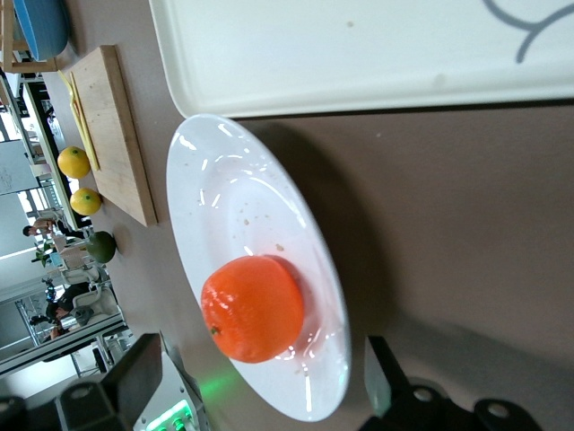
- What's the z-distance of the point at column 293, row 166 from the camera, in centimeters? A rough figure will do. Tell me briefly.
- The distance from the camera to the point at column 293, row 166 is 22 centimeters.
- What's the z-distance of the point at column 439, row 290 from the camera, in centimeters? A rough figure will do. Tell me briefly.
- The distance from the camera to the point at column 439, row 290 is 16 centimeters.
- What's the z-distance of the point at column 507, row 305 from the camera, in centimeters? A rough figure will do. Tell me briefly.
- The distance from the camera to the point at column 507, row 305 is 14 centimeters.
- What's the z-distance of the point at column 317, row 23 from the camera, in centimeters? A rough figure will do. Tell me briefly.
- The distance from the camera to the point at column 317, row 23 is 17 centimeters.
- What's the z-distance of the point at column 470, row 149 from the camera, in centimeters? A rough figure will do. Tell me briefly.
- The distance from the camera to the point at column 470, row 149 is 13 centimeters.
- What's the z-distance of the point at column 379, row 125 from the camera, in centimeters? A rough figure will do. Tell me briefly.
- The distance from the camera to the point at column 379, row 125 is 16 centimeters.
